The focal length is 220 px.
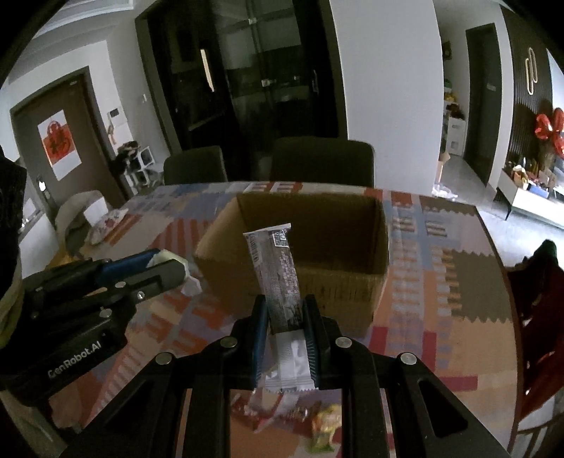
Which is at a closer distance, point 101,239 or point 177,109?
point 101,239

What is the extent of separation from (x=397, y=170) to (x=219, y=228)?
1305 mm

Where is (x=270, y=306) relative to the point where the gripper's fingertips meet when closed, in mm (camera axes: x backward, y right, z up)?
(14, -9, 2)

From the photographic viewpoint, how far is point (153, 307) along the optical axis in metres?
0.392

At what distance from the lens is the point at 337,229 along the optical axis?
13.53 inches

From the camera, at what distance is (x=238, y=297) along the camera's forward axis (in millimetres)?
297

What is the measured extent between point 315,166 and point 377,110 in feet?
2.440

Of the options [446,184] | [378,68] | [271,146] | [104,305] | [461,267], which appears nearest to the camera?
[104,305]

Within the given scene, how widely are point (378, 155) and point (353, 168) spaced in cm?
75.9

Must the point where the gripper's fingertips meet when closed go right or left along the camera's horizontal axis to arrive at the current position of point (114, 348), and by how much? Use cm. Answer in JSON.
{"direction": "left", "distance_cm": 7.1}

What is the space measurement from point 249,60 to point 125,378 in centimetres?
170.1

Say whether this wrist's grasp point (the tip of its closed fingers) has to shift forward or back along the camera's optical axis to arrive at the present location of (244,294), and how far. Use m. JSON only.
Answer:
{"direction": "forward", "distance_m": 0.152}

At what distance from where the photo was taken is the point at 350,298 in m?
0.221

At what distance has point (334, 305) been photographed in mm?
238

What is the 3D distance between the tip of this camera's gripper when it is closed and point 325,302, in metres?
0.120

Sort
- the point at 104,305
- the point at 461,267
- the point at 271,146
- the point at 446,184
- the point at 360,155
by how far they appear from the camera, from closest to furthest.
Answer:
the point at 104,305
the point at 461,267
the point at 360,155
the point at 271,146
the point at 446,184

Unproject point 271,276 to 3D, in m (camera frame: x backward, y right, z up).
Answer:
(-0.122, -0.008, -0.019)

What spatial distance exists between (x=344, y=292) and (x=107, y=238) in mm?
914

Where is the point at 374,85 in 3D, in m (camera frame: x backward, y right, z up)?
(-0.907, 0.497, 0.878)

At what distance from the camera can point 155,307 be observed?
0.391 m

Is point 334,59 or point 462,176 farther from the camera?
point 462,176

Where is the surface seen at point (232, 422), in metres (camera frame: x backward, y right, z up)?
(-0.220, -0.073, -0.251)

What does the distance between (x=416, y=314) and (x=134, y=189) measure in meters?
2.586

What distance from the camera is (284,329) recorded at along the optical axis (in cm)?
11.1

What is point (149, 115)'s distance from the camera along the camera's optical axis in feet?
4.831

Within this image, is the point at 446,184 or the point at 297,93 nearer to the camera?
the point at 297,93

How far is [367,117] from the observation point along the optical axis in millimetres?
1064
